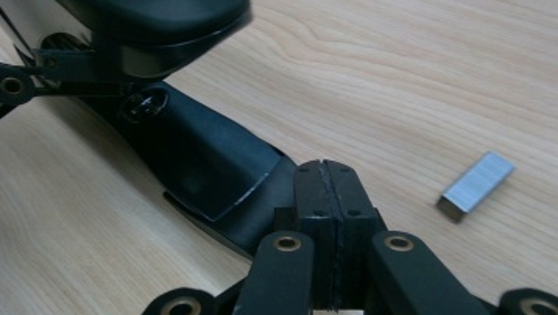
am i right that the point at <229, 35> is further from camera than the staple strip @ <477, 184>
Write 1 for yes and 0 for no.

0

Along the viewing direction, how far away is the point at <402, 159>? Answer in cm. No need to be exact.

Maybe 16 centimeters.

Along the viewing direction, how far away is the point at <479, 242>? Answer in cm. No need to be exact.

Maybe 13 centimeters.

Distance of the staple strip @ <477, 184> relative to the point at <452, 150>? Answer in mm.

Best guess: 28 millimeters.

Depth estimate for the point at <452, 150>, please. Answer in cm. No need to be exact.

Its depth is about 16 centimeters.

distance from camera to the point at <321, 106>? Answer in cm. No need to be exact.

Close to 19 centimeters.

